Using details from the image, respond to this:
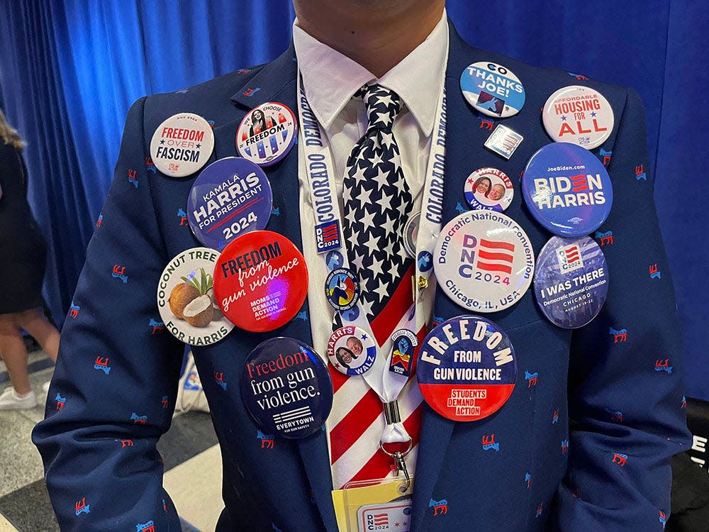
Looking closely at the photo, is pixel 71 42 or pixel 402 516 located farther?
pixel 71 42

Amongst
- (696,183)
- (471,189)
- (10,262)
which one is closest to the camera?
(471,189)

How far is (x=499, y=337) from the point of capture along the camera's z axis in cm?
60

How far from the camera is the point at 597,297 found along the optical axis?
1.99 ft

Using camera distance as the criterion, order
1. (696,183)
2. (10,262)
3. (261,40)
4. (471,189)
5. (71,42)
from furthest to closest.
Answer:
1. (71,42)
2. (10,262)
3. (261,40)
4. (696,183)
5. (471,189)

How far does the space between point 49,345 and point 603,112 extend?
2.82m

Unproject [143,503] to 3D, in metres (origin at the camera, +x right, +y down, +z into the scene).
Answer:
(-0.27, 0.31, 0.65)

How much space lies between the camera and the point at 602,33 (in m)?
1.19

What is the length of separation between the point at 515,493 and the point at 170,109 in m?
0.68

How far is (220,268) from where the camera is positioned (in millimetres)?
633

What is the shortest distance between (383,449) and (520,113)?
46 centimetres

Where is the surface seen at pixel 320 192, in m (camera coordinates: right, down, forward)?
(-0.04, -0.09, 0.64)

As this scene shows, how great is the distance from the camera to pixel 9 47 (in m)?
3.38

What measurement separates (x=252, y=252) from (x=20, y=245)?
2.35 metres

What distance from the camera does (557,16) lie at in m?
1.24

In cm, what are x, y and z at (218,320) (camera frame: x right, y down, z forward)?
(-17, 7, 64)

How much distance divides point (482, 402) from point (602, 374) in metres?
0.17

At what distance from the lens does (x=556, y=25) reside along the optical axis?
1.24 metres

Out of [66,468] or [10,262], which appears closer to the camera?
[66,468]

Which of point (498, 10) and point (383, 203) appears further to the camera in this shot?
point (498, 10)

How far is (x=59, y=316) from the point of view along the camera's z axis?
3660mm

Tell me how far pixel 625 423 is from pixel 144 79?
2.71m

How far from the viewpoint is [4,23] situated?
3.36m
